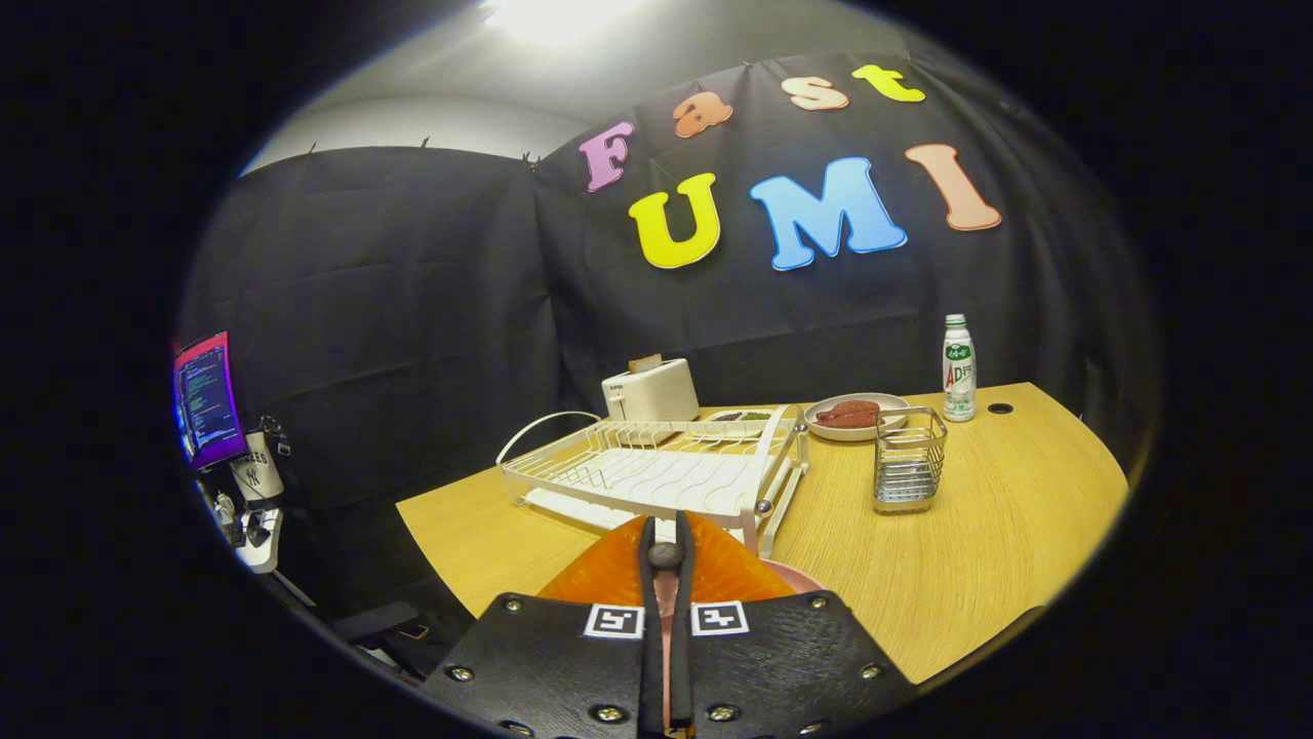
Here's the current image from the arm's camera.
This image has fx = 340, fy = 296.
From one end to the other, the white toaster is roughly 20.1 centimetres.
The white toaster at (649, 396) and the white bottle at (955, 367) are 56.4 centimetres apart.
